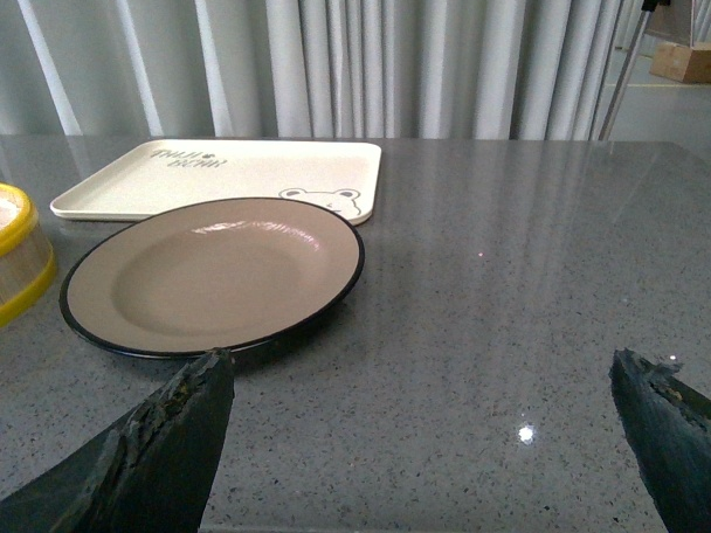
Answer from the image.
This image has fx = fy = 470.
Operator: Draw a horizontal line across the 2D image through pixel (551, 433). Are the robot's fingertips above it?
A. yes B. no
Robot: A
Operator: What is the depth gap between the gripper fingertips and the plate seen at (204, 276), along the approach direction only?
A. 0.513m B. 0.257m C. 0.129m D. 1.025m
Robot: B
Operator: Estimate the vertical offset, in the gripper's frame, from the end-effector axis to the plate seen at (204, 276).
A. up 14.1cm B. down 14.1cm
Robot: B
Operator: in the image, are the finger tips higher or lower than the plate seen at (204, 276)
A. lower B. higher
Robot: A
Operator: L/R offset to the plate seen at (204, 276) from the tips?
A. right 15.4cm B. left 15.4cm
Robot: B
